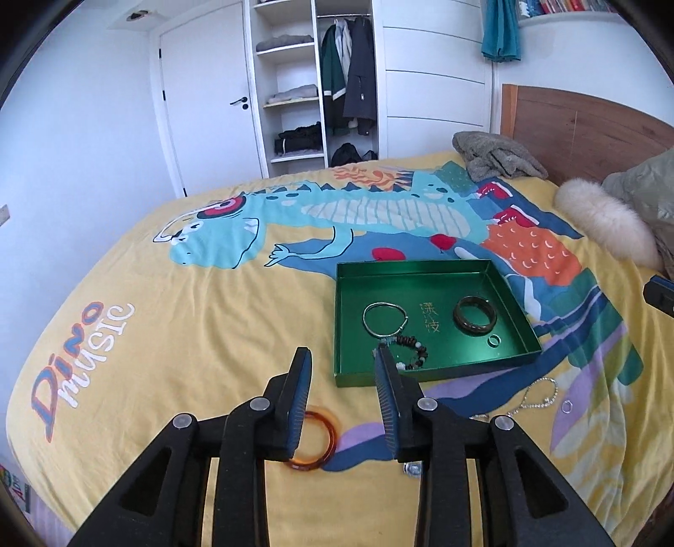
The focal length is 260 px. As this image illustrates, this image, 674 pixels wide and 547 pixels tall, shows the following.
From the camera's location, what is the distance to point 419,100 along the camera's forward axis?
1173mm

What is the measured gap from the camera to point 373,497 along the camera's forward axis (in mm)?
207

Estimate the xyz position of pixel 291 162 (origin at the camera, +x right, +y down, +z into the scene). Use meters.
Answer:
(-0.355, -0.861, 1.622)

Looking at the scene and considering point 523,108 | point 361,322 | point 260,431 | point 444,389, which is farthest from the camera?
point 523,108

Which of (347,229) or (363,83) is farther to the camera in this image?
(363,83)

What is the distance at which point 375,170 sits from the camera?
39.29 inches

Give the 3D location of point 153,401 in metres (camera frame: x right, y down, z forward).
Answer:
(-0.284, 0.172, 0.285)

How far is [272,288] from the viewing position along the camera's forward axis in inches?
18.25

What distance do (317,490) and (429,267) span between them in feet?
1.314

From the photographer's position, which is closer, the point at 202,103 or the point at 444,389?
the point at 444,389

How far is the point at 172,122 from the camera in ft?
5.221

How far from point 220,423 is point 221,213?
2.814 ft

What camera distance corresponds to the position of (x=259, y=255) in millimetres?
550

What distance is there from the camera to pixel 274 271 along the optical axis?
50.2cm

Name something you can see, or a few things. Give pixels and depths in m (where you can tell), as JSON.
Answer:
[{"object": "small silver ring", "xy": [494, 340]}, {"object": "shallow green tray", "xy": [516, 307], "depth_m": 0.360}, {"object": "dark beaded bracelet", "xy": [410, 351]}, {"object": "dark green bangle", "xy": [475, 321]}, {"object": "thin silver bangle", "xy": [385, 320]}, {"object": "bed", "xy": [177, 337], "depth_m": 0.382}]

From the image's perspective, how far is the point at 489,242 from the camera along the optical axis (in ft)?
1.739

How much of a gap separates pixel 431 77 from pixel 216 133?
5.626ft

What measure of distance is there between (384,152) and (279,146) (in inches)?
27.65
